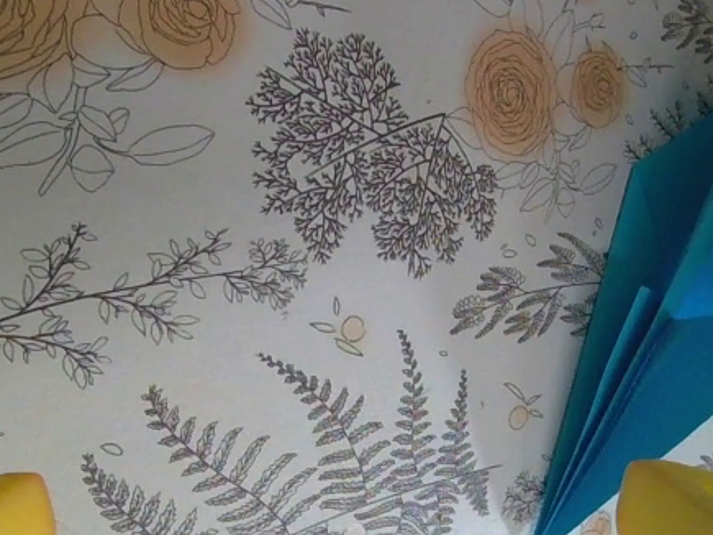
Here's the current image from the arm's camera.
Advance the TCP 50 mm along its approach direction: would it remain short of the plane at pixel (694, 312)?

yes

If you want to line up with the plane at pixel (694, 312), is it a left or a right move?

right

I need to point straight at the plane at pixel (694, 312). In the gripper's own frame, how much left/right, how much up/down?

right: 133 mm; down: 45 mm

